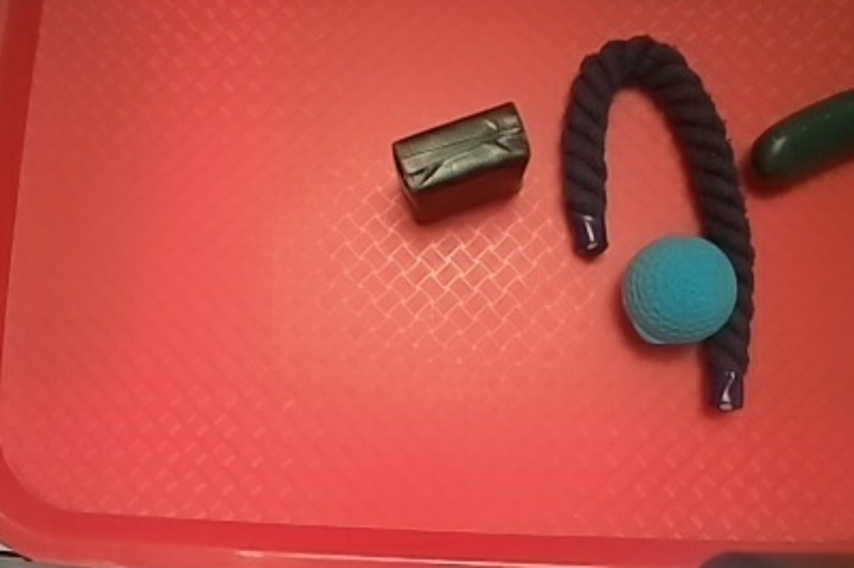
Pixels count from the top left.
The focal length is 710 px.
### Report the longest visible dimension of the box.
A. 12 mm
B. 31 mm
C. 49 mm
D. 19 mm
C. 49 mm

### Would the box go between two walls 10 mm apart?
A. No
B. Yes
A. No

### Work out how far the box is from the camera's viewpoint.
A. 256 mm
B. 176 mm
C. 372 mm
A. 256 mm

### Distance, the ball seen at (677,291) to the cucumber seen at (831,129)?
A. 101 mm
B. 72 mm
A. 101 mm

